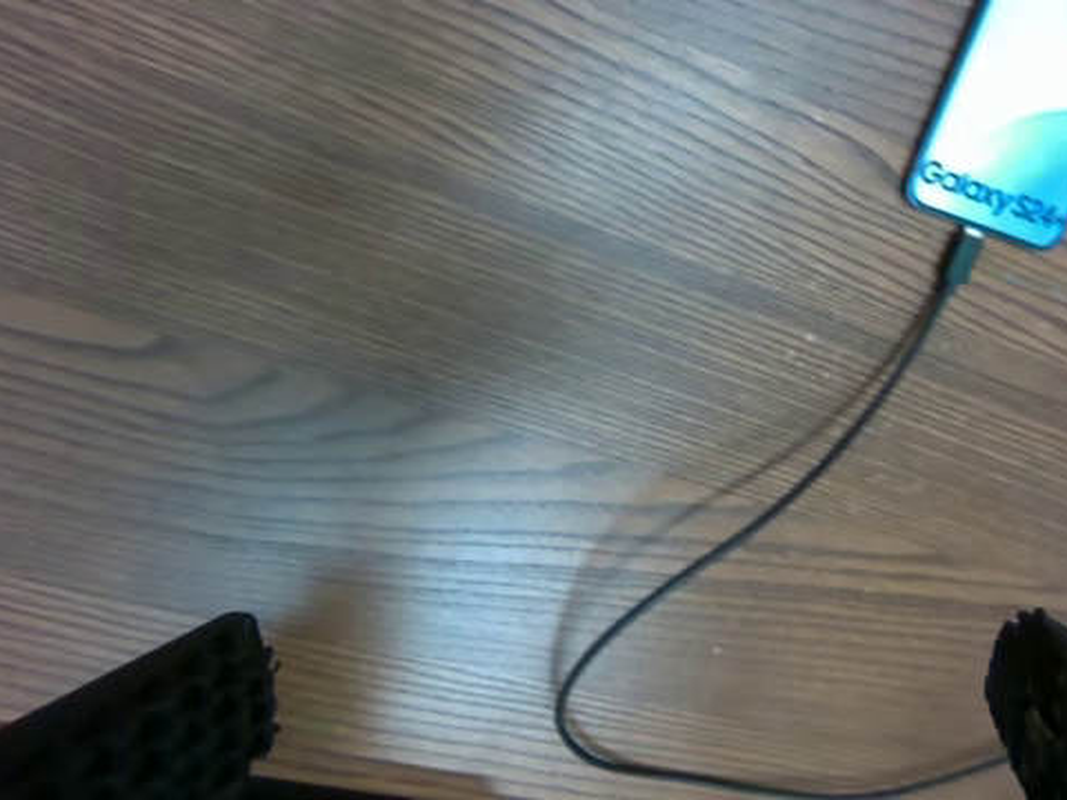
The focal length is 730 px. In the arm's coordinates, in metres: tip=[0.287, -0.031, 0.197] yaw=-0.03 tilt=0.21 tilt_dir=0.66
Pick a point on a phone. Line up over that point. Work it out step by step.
Phone: at (1052, 63)
Where the gripper would land: (532, 322)
Error right in the picture ≈ 0.198 m
Error up in the picture ≈ 0.100 m
Picture right, in the arm's axes = (cos(yaw), sin(yaw)) = (cos(-0.03), sin(-0.03)) = (1.000, -0.030)
Picture up, in the arm's axes = (-sin(yaw), cos(yaw)) = (0.030, 1.000)
Move = error right · picture right + error up · picture up = 0.198 · (1.000, -0.030) + 0.100 · (0.030, 1.000) = (0.201, 0.094) m
Goal = tip + move = (0.287, -0.031) + (0.201, 0.094) = (0.488, 0.063) m
Distance to move = √(0.201² + 0.094²) = 0.222 m
Lined up before the move (within 0.02 m)? 0.222 ≥ 0.02, so no
